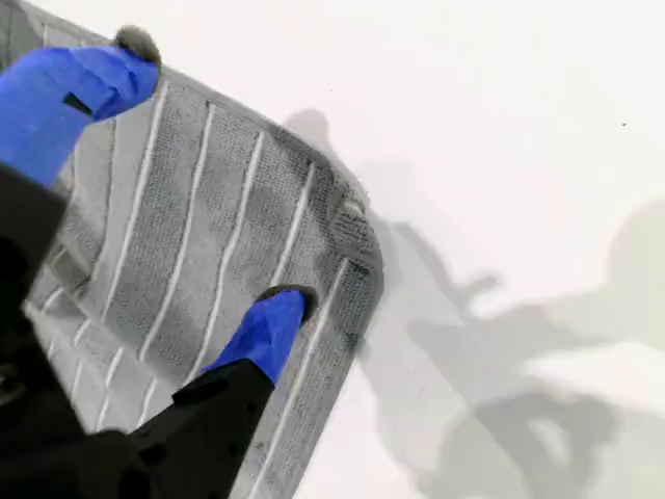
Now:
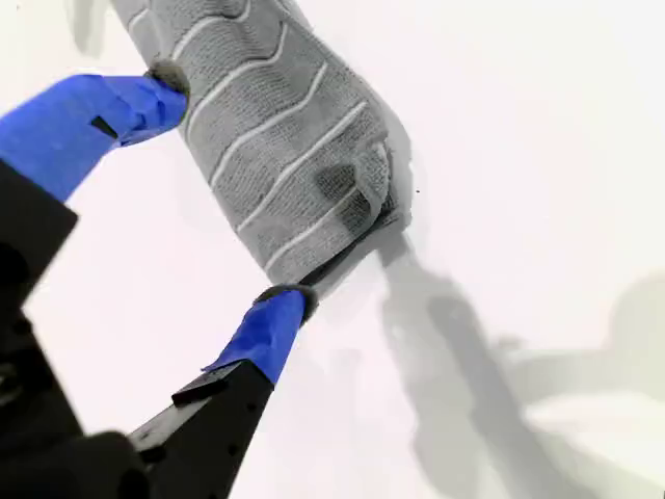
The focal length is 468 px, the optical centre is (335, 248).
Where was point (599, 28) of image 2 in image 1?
[383, 189]
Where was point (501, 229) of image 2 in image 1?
[393, 377]
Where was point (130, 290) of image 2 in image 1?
out of view
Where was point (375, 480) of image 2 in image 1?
out of view
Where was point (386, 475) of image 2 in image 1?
out of view
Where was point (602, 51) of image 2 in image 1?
[394, 206]
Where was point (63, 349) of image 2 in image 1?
out of view
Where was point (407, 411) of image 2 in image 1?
out of view
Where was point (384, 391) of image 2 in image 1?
out of view
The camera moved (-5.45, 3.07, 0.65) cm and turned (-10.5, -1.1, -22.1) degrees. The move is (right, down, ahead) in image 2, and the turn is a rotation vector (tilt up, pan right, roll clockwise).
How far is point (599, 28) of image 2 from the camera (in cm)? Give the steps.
Same point in image 1: (383, 189)
Lens distortion: small
Corrected for the turn = (383, 189) rotated by (10.5, 1.1, 22.1) degrees = (430, 126)
Shift in x = 430 - 599 = -169 px
Pixels from centre = 430 - 335 = 95 px
Depth = (focal length · move right - pixels from centre · move ahead) / shift = (468 · (-5.45) - 95 · 0.65) / (-169) = (-2550.6 - 61.75) / (-169) = -2612.35 / (-169) = 15.5 cm
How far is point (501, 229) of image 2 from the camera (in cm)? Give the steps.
Same point in image 1: (393, 377)
Lens distortion: small
Corrected for the turn = (393, 377) rotated by (10.5, 1.1, 22.1) degrees = (365, 304)
Shift in x = 365 - 501 = -136 px
Pixels from centre = 365 - 335 = 30 px
Depth = (focal length · move right - pixels from centre · move ahead) / shift = (468 · (-5.45) - 30 · 0.65) / (-136) = (-2550.6 - 19.5) / (-136) = -2570.1 / (-136) = 18.9 cm
